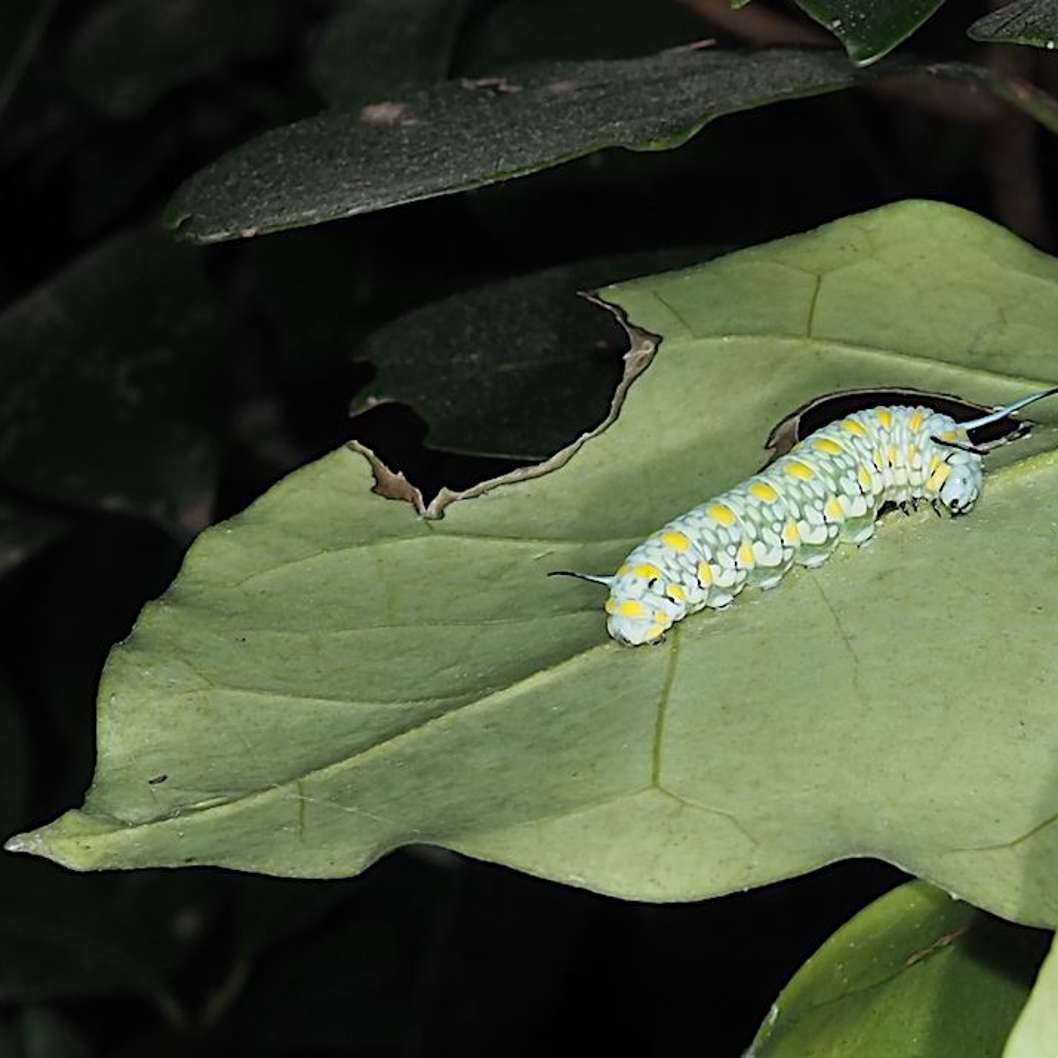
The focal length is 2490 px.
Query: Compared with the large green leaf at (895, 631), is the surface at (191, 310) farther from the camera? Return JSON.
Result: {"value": true}
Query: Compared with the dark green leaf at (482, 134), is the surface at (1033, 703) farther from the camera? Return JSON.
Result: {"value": false}
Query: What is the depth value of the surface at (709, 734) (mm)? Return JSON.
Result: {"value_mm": 209}
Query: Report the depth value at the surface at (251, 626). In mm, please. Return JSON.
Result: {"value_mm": 212}
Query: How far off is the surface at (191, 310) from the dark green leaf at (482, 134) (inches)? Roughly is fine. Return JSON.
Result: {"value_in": 4}
